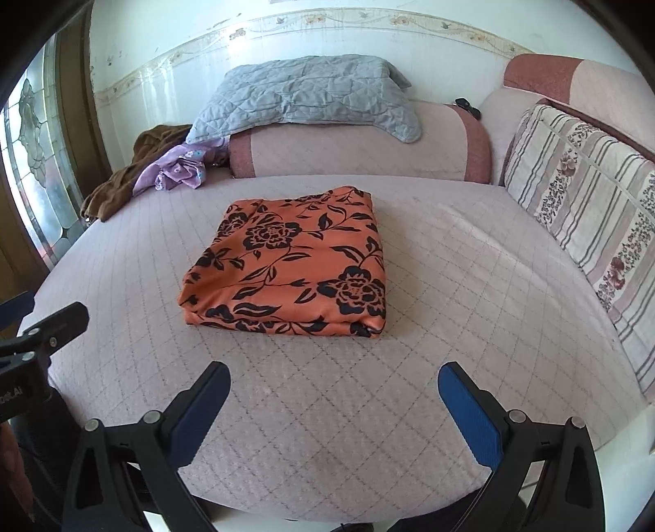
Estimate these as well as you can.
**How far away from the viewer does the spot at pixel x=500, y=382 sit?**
about 214 mm

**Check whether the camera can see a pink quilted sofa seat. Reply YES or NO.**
YES

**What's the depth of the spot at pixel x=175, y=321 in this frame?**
about 285 mm

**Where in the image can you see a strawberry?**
not in frame

